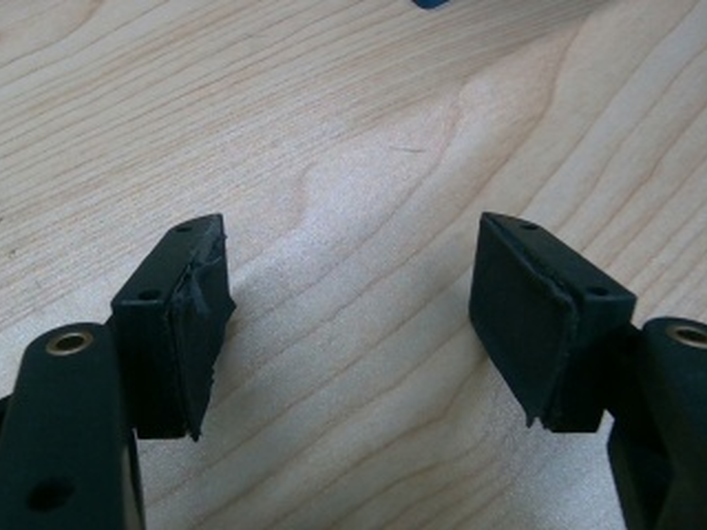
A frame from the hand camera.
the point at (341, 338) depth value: 10.5 cm.
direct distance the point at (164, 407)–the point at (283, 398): 3.2 cm.
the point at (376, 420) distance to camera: 9.8 cm.
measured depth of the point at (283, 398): 9.9 cm.
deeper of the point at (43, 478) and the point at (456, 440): The point at (456, 440).
